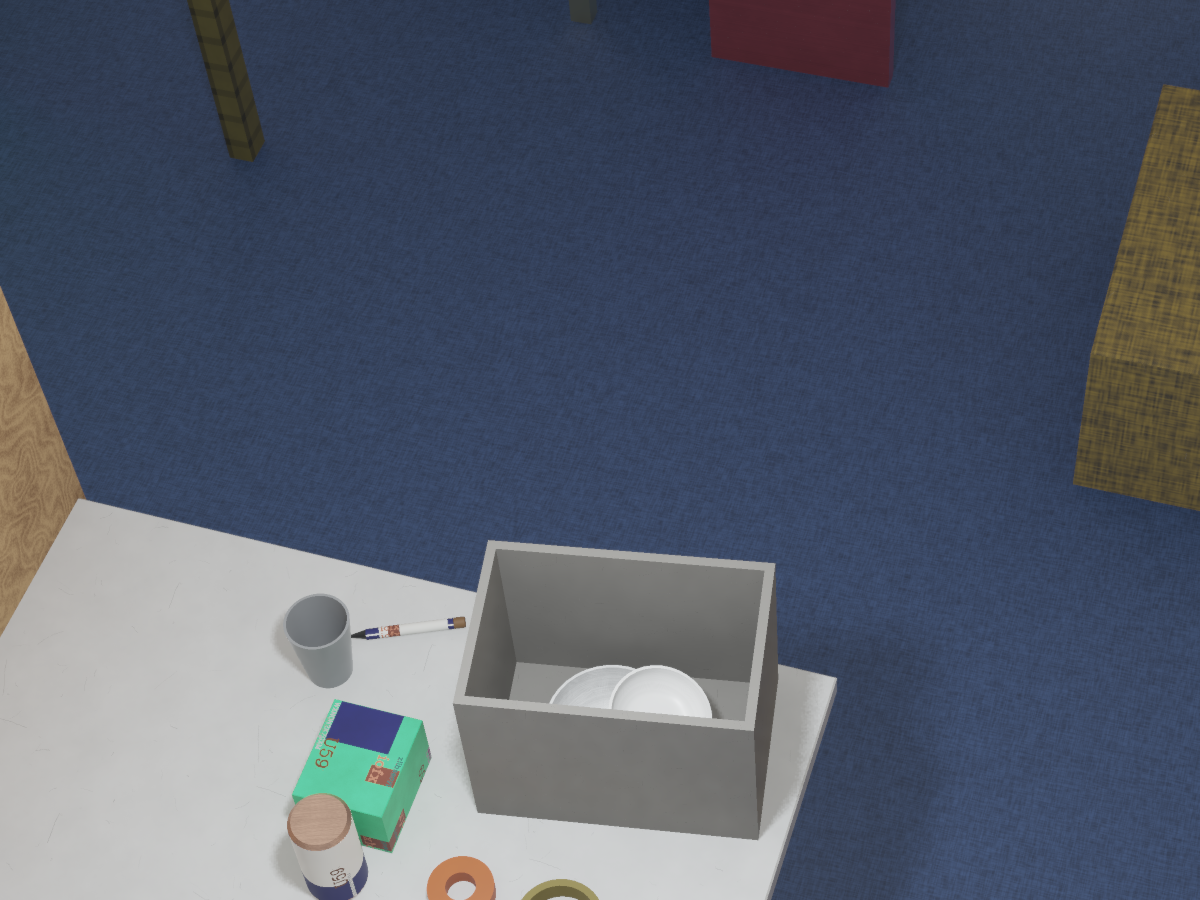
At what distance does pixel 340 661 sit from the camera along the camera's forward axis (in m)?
2.636

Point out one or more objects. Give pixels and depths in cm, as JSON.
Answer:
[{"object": "box", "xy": [368, 768], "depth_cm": 251.8}, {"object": "cup", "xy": [321, 638], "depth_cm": 268.6}]

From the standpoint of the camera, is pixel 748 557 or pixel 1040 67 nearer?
pixel 748 557

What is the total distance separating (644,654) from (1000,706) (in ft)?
2.851

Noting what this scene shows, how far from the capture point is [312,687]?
8.785 ft

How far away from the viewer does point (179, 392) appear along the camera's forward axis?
12.384 feet

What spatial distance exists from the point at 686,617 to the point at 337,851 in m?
0.440

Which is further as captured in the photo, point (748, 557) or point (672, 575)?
point (748, 557)

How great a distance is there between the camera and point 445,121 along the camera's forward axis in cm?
410.2

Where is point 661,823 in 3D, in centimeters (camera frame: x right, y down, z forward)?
(6.4, 39.1, 252.3)

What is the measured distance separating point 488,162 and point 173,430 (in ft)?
2.367

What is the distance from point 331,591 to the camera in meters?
2.756

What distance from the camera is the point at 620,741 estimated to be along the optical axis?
240.2 cm

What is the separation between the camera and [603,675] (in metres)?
2.610

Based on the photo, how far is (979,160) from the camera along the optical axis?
3.956m

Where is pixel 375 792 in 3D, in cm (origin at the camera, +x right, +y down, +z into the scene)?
(-23.3, 35.5, 250.0)

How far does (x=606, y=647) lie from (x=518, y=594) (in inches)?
4.95

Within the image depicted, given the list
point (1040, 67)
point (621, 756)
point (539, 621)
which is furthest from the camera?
point (1040, 67)
